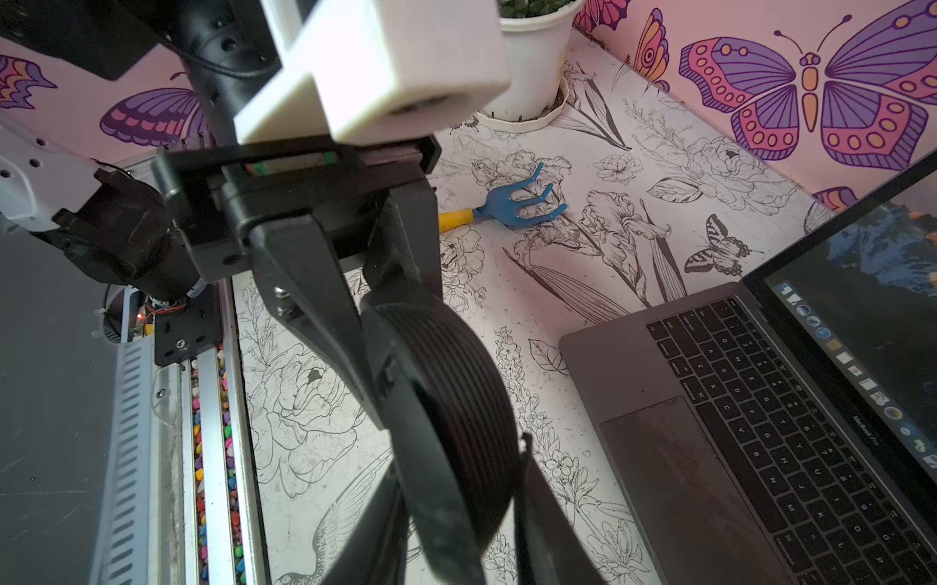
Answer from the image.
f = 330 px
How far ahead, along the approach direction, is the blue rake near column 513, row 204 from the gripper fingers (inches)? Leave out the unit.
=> 14.8
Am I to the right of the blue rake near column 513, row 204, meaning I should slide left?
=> nope
